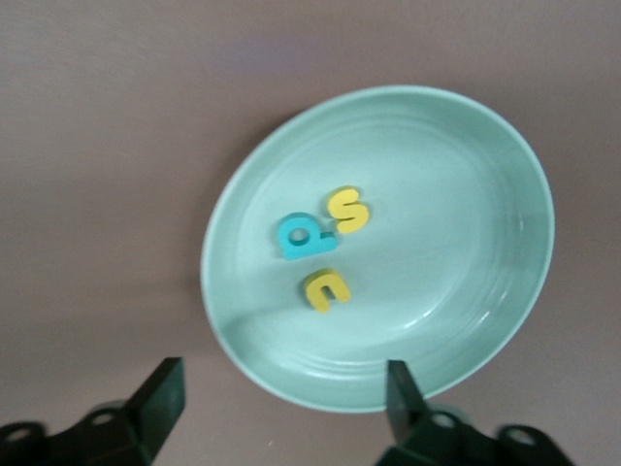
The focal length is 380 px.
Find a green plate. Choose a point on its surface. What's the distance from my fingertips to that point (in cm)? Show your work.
Where the fingertips would meet: pixel (288, 371), depth ≈ 16.4 cm
Green plate: pixel (485, 291), depth ≈ 24.2 cm
Ahead = object depth − fingertip depth = 24.2 − 16.4 = 7.8 cm
Right of the fingertips ≈ 12.2 cm
Down from the fingertips ≈ -2.3 cm
Distance = √(ahead² + right² + down²) = √(7.8² + 12.2² + (-2.3)²) = 14.7 cm
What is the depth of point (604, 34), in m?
0.200
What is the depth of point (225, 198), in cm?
17.7
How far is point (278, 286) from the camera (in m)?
0.225
